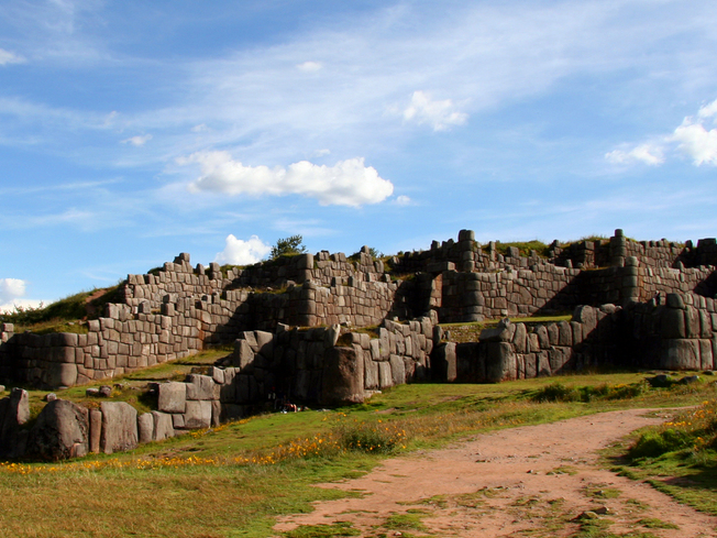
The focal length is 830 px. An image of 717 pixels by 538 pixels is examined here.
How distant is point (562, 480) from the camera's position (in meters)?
12.3

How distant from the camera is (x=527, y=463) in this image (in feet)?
45.2

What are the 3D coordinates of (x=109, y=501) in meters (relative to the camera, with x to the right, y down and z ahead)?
(-3.25, 3.04, 10.52)

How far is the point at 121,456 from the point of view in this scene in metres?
18.5

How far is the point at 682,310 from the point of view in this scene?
26.8m

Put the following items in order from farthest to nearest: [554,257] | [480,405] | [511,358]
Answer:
[554,257], [511,358], [480,405]

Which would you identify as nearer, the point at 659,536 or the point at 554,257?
the point at 659,536

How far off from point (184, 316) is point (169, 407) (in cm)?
873

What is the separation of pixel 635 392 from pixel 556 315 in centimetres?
1302

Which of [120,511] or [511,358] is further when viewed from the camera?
[511,358]

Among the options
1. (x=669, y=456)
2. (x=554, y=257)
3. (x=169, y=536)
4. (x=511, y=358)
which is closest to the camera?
(x=169, y=536)

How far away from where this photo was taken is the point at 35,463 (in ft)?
55.6

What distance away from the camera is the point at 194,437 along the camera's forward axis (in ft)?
67.0

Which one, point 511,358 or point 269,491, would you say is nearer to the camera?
point 269,491

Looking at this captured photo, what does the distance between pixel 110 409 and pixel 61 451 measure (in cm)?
174

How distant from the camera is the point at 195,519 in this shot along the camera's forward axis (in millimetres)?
9718

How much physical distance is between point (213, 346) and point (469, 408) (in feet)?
42.9

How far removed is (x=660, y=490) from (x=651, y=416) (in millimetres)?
6783

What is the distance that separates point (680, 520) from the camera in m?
9.58

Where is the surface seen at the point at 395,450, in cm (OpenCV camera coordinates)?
(66, 333, 1519)

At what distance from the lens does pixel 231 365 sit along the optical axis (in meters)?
24.2

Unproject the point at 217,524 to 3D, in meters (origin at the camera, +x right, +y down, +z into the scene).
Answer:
(-1.67, 3.00, 9.57)

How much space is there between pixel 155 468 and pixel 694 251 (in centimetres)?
3482
